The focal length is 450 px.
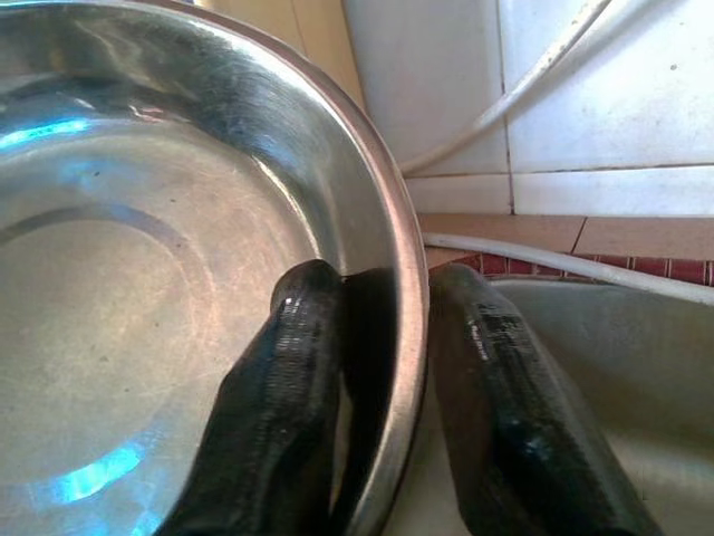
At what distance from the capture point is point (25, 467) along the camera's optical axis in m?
0.105

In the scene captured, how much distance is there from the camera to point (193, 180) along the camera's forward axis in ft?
0.439

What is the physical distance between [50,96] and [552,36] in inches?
11.79

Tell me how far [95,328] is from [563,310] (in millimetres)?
266

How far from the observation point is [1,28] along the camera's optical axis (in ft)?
0.416

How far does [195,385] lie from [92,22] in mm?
105

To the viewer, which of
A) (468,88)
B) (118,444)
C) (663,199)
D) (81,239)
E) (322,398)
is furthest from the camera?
(468,88)

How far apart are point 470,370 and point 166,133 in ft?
0.384

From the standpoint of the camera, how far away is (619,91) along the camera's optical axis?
0.293 metres

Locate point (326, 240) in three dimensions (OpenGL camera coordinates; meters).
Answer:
(-0.007, 0.005, -0.116)

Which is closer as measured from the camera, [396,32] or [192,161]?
[192,161]

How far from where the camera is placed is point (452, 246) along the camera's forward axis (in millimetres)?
337

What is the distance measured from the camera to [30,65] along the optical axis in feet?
0.435

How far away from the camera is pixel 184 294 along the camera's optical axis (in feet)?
0.401

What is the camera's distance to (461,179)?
1.258ft

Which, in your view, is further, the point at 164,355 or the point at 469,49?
the point at 469,49

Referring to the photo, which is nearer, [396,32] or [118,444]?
[118,444]

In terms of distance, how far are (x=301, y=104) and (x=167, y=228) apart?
2.18 inches

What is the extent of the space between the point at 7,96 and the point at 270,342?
0.133 metres

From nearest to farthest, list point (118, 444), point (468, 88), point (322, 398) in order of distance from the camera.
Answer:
1. point (322, 398)
2. point (118, 444)
3. point (468, 88)

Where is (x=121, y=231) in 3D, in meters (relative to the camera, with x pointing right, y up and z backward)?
(-0.069, 0.008, -0.132)

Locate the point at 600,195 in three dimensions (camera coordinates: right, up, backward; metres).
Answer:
(0.184, 0.047, -0.327)

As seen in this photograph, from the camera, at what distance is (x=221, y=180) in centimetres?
13.2
